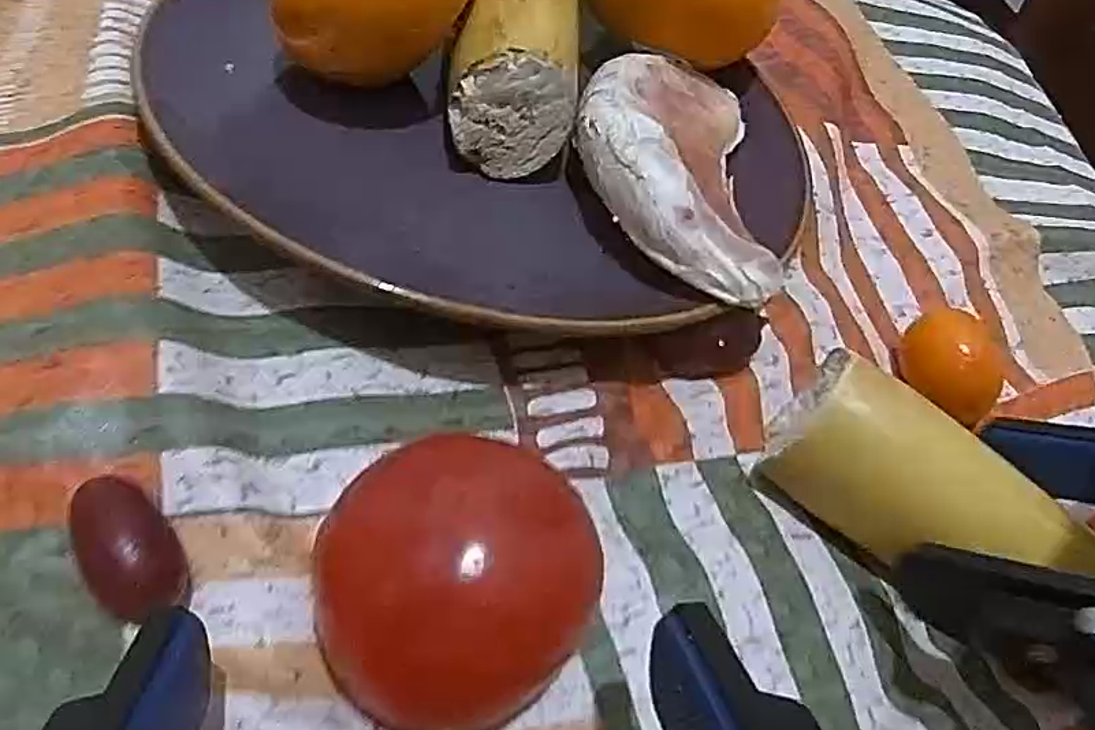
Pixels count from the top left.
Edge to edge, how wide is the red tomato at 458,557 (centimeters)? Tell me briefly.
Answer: Edge to edge, the red tomato at 458,557 spans 4.8 centimeters.
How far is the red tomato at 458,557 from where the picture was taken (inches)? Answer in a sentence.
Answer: The range from the camera to the red tomato at 458,557 is 4.8 inches.
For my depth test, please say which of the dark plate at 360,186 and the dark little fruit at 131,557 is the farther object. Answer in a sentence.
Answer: Of the dark plate at 360,186 and the dark little fruit at 131,557, the more remote from the camera is the dark plate.
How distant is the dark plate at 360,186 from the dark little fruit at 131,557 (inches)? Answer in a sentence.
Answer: The dark little fruit at 131,557 and the dark plate at 360,186 sit about 4.3 inches from each other.
